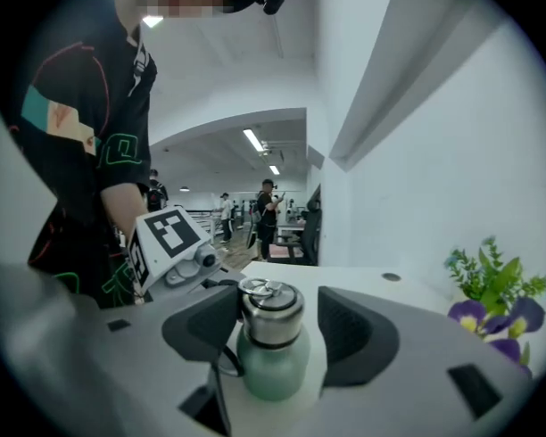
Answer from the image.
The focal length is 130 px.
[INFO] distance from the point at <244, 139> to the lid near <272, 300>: 3.99 m
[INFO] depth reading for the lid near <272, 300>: 0.09 m
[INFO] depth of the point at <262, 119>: 1.50 m
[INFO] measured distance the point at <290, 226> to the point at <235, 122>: 1.74 m
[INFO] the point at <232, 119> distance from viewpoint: 1.47 m
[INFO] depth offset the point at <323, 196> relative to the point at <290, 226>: -0.95 m
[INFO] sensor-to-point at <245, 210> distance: 4.24 m
